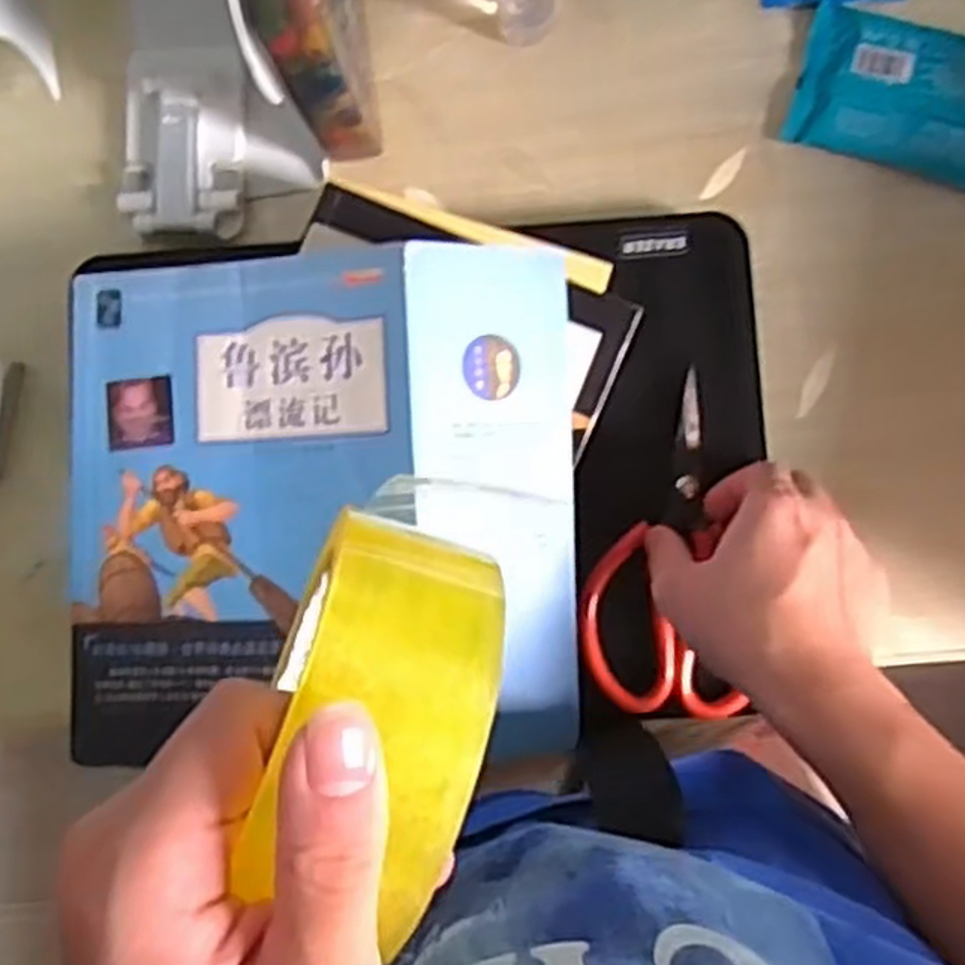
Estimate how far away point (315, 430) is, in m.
0.43
